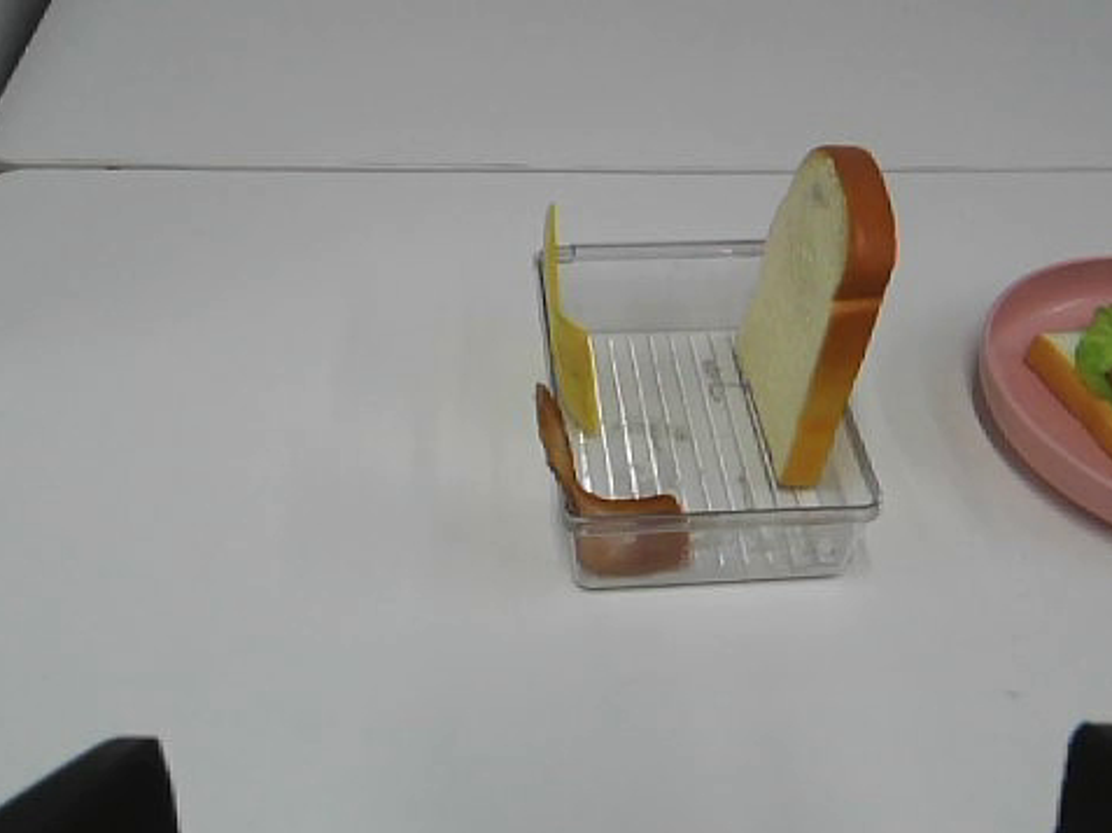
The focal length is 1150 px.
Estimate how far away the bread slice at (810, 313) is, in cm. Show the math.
Actual span ≈ 14.0 cm
Edge pixels: (768, 447), (862, 151)
Span in the image = sqrt((862 - 768)^2 + (447 - 151)^2) = 311 px
Depth = focal length * actual span / span in the image = 1150 * 14.0 / 311 = 51.8 cm
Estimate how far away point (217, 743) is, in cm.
43.5
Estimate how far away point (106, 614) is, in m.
0.471
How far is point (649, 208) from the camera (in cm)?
69.9
